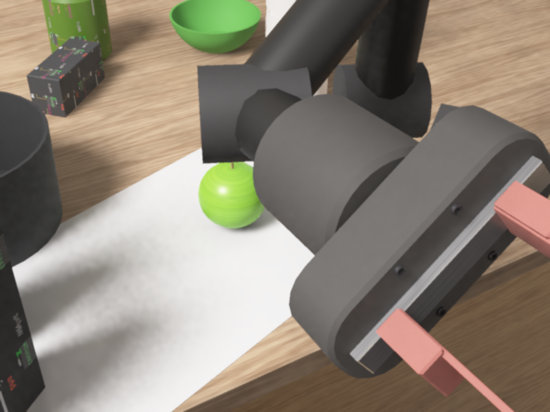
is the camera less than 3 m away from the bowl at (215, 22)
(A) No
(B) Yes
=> B
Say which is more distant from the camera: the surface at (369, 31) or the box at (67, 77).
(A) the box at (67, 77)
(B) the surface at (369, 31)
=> A
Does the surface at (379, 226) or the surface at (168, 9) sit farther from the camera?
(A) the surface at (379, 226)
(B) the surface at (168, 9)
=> B
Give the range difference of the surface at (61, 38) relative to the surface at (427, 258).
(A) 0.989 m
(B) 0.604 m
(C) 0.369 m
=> B
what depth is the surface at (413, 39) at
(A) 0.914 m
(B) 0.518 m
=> B
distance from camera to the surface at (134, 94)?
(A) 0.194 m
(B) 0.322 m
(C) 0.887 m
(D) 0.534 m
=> C
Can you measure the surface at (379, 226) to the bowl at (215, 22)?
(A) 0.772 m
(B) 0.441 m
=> A
